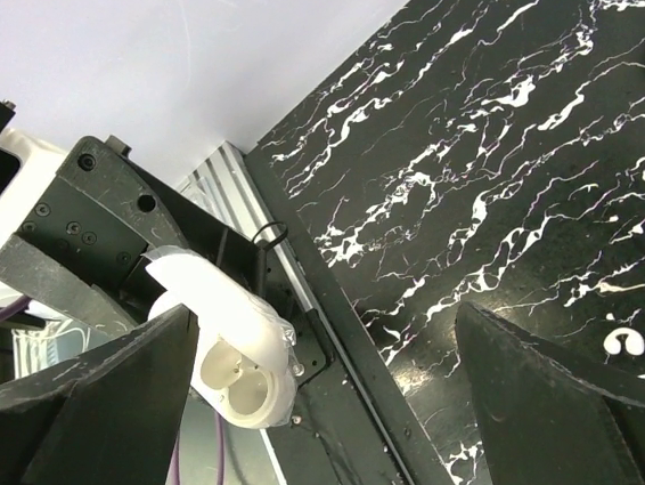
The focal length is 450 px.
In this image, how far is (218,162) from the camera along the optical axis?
28.31 inches

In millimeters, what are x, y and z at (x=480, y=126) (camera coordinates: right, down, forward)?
(178, -131, 501)

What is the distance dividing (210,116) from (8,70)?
9.84 inches

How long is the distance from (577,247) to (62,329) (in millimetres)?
809

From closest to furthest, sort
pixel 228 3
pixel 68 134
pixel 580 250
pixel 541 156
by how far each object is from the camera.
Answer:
1. pixel 580 250
2. pixel 541 156
3. pixel 228 3
4. pixel 68 134

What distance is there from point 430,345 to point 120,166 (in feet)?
1.14

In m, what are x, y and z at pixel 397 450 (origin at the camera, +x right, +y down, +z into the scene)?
(0.074, 0.205, 0.435)

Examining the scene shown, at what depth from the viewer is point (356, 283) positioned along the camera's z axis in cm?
51.7

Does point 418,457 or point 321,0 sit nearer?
point 418,457

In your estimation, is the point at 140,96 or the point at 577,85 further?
the point at 140,96

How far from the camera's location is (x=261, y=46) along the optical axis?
629mm

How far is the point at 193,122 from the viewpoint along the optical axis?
67.5 cm

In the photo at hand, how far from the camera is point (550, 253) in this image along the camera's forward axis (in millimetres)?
418

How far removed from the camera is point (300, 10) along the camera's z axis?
613 mm

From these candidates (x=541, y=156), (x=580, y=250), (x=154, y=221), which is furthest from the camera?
(x=541, y=156)

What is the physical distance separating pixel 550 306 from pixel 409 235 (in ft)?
0.53

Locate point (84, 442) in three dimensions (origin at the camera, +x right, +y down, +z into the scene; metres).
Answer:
(-0.043, 0.036, 0.079)

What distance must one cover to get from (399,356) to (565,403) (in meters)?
0.40

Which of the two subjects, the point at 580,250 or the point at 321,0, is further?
the point at 321,0

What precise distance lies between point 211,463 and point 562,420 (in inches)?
21.27

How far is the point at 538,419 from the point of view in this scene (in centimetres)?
8.9

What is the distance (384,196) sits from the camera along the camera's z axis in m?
0.54

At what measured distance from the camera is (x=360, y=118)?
0.60 meters
